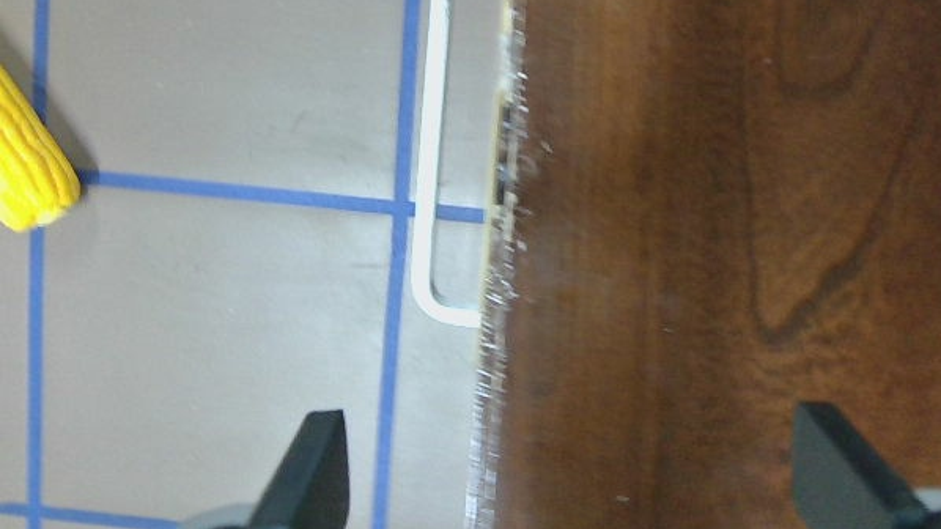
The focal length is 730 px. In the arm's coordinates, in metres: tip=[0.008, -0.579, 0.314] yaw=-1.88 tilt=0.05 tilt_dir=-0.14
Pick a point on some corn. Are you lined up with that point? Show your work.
Corn: pixel (40, 188)
Going straight down, the gripper lands at: (547, 299)
Gap right in the picture ≈ -0.300 m
Gap up in the picture ≈ 0.029 m
Picture right, in the arm's axes = (cos(yaw), sin(yaw)) = (cos(-1.88), sin(-1.88)) = (-0.304, -0.953)
Picture up, in the arm's axes = (-sin(yaw), cos(yaw)) = (0.953, -0.304)
Move = gap right × picture right + gap up × picture up = -0.300 × (-0.304, -0.953) + 0.029 × (0.953, -0.304) = (0.119, 0.277) m
Goal = tip + move = (0.008, -0.579) + (0.119, 0.277) = (0.127, -0.302) m
Length of the move = √(0.119² + 0.277²) = 0.301 m
Lined up (within 0.02 m)? 0.301 ≥ 0.02, so no
